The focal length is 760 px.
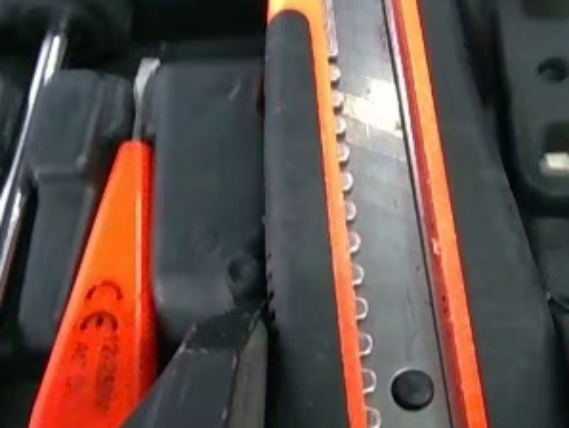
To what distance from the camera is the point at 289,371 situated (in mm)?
99

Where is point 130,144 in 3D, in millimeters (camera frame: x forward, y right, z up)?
(127, -25, 11)

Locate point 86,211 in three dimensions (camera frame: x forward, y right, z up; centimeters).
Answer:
(12.5, -3.2, 0.0)

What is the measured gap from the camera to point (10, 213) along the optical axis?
0.420ft

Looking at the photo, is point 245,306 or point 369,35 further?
point 369,35

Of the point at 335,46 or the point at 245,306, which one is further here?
the point at 335,46

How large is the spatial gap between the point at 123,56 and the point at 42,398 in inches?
2.92

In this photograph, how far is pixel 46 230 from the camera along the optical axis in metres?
0.125

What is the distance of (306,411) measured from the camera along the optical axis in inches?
3.71

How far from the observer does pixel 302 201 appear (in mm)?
113

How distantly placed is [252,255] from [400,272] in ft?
0.070

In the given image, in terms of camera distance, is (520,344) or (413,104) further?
(413,104)

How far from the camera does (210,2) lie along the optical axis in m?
0.148

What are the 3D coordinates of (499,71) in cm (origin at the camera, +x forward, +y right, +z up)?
(11.5, 3.3, 2.2)

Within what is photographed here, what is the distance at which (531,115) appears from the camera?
0.107m

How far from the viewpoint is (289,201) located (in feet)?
0.369

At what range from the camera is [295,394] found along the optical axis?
0.096 m

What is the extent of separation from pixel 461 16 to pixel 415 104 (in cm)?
2.0

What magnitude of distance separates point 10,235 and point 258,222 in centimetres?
4.3
